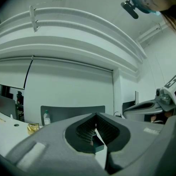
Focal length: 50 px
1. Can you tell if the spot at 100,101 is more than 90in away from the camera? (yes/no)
no
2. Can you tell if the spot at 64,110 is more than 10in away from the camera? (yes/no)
yes
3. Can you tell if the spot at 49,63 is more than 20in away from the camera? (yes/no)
yes
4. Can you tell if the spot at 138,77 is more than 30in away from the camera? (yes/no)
yes
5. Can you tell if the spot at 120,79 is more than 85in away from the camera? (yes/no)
no
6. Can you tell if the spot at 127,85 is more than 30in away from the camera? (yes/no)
yes
